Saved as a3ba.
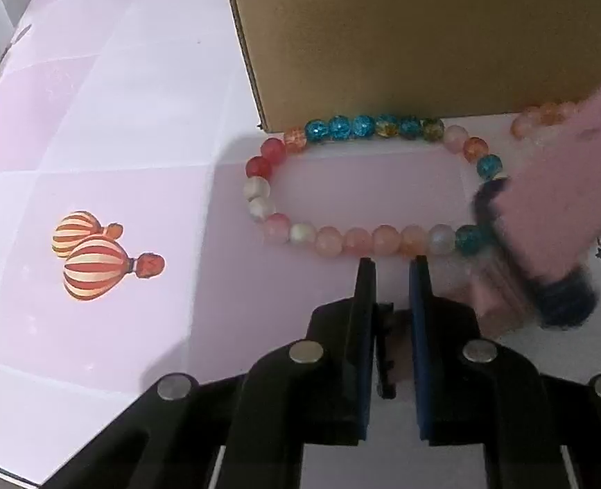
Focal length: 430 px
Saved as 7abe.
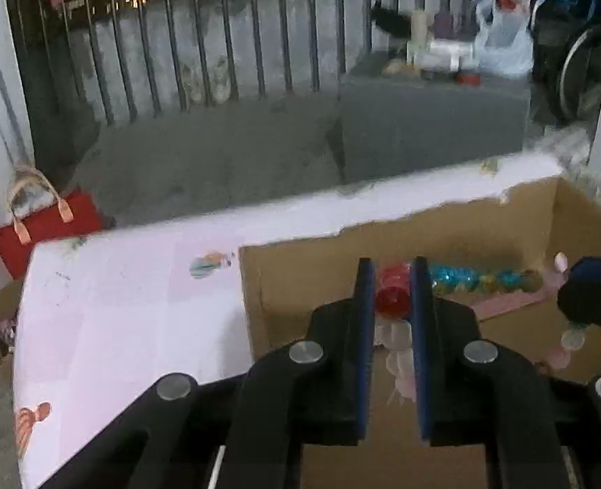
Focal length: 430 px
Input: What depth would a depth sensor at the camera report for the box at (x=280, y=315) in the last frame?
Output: 0.356 metres
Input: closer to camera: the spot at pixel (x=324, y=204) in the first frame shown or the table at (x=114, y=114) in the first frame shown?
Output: the spot at pixel (x=324, y=204) in the first frame shown
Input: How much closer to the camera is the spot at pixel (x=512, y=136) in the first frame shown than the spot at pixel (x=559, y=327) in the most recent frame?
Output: 0.177 metres
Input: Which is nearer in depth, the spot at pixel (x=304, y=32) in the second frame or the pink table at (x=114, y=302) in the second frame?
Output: the pink table at (x=114, y=302) in the second frame
